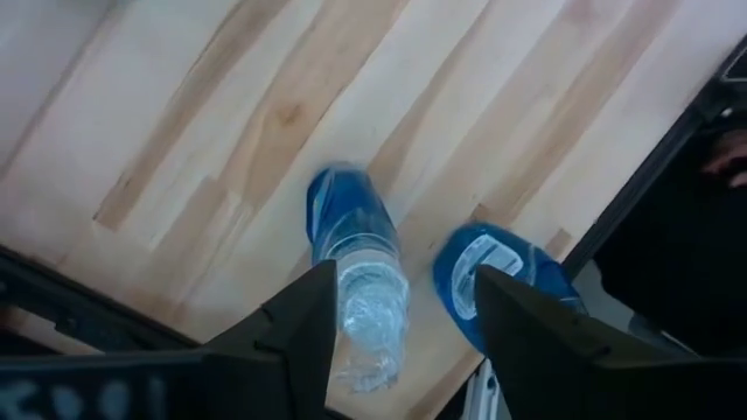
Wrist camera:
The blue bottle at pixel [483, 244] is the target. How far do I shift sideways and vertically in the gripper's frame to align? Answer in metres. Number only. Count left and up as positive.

[-0.066, -0.059]

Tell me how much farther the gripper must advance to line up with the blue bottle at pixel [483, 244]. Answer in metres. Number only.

0.151

